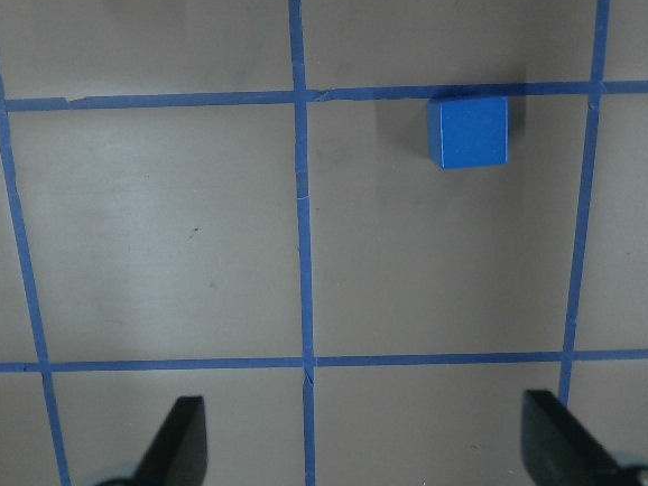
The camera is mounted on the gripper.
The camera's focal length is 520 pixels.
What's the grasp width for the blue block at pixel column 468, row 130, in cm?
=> 5.8 cm
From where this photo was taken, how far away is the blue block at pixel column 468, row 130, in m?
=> 0.377 m
